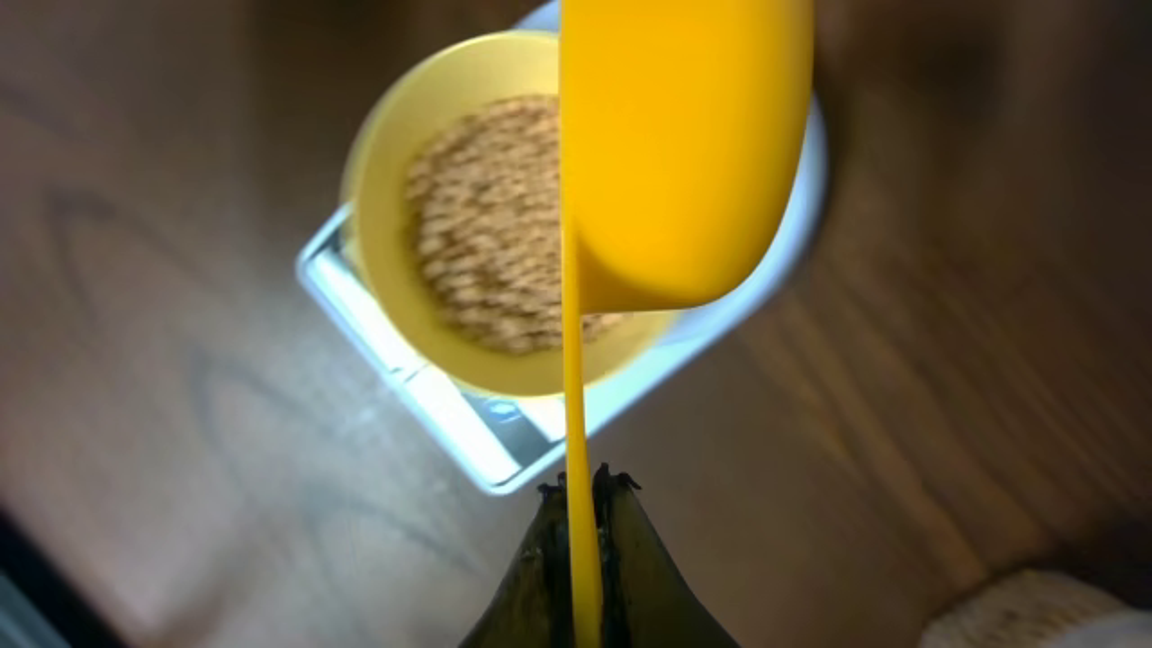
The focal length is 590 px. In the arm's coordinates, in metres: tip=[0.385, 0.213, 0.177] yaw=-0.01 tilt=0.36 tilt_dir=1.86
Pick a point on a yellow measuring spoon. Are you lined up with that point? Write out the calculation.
Yellow measuring spoon: pixel (684, 146)
Spot straight below the gripper: (613, 371)
Error right in the image ≈ 0.018 m
Error up in the image ≈ 0.063 m
Image right, in the arm's axes = (cos(yaw), sin(yaw)) = (cos(-0.01), sin(-0.01)) = (1.000, -0.010)
Image up, in the arm's axes = (-sin(yaw), cos(yaw)) = (0.010, 1.000)
Move = error right × image right + error up × image up = 0.018 × (1.000, -0.010) + 0.063 × (0.010, 1.000) = (0.019, 0.063) m
Target = tip + move = (0.385, 0.213) + (0.019, 0.063) = (0.404, 0.276) m
Length of the move = √(0.019² + 0.063²) = 0.066 m
Lined up (within 0.02 m)? 0.066 ≥ 0.02, so no
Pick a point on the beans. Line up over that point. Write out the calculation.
Beans: pixel (479, 227)
Spot straight below the gripper: (613, 371)
Error right in the image ≈ -0.051 m
Error up in the image ≈ 0.059 m
Image right, in the arm's axes = (cos(yaw), sin(yaw)) = (cos(-0.01), sin(-0.01)) = (1.000, -0.010)
Image up, in the arm's axes = (-sin(yaw), cos(yaw)) = (0.010, 1.000)
Move = error right × image right + error up × image up = -0.051 × (1.000, -0.010) + 0.059 × (0.010, 1.000) = (-0.050, 0.060) m
Target = tip + move = (0.385, 0.213) + (-0.050, 0.060) = (0.335, 0.273) m
Length of the move = √((-0.050)² + 0.060²) = 0.078 m
Lined up to begin with (within 0.02 m)? 0.078 ≥ 0.02, so no
